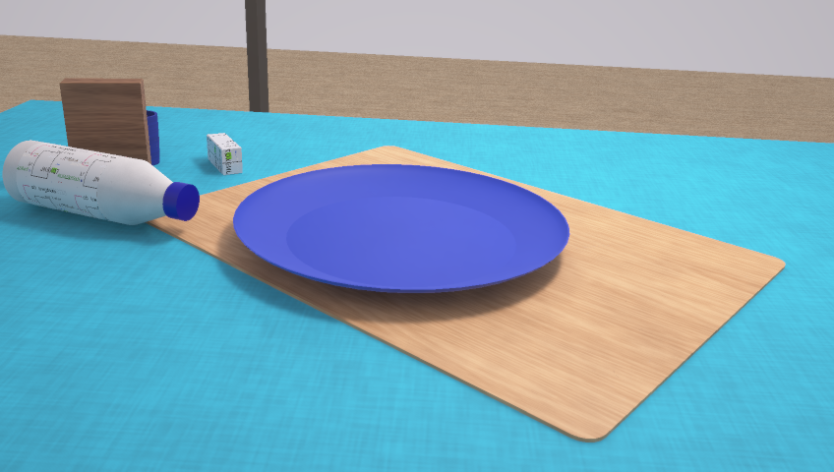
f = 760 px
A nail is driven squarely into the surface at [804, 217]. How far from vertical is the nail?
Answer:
0 degrees
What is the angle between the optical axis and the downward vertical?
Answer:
67 degrees
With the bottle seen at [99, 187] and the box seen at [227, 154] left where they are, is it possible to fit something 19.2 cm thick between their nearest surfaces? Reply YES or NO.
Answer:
NO
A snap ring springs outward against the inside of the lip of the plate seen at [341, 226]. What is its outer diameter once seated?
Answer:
26.8 cm
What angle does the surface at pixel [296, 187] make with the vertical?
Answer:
62 degrees
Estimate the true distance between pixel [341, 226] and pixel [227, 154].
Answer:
18.5 cm
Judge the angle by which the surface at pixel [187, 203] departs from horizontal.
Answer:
90 degrees
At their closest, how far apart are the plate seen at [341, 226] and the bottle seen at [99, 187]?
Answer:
3.2 cm
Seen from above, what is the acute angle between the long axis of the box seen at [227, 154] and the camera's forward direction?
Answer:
30 degrees
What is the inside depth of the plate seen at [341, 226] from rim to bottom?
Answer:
1.9 cm
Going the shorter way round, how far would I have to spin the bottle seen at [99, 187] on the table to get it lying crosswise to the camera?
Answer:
21 degrees
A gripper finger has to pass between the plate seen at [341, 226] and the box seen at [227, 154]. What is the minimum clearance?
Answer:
9.2 cm
